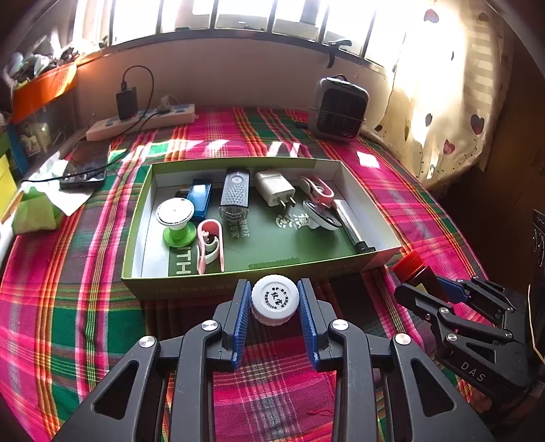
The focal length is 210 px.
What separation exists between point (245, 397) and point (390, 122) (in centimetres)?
73.4

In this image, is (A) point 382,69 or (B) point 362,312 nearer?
(B) point 362,312

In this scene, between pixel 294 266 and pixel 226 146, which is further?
pixel 226 146

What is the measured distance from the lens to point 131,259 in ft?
0.442

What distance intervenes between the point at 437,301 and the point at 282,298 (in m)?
0.116

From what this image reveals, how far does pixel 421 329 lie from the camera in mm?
157

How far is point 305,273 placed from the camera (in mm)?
160

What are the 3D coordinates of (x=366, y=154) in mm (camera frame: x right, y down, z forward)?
(205, -165, 400)

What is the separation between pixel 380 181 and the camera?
1.081 ft

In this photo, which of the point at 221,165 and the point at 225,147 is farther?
the point at 225,147

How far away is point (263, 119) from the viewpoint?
0.430 metres

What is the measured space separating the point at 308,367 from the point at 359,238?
0.139 meters

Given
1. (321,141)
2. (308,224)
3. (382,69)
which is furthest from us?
(382,69)

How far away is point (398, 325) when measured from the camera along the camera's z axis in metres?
0.160

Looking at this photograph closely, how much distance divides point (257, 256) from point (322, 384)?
0.403ft

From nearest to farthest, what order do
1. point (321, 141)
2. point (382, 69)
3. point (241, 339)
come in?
1. point (241, 339)
2. point (321, 141)
3. point (382, 69)

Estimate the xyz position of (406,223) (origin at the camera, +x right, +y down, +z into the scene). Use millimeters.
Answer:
(198, -11, 263)

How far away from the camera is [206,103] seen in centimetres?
45.3

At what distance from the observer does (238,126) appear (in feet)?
1.244

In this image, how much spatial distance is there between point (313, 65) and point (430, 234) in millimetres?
495

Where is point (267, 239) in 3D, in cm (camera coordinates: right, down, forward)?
(-0.4, 0.8, 20.2)

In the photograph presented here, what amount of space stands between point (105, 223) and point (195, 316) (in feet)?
0.499

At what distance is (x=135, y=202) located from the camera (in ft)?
0.671
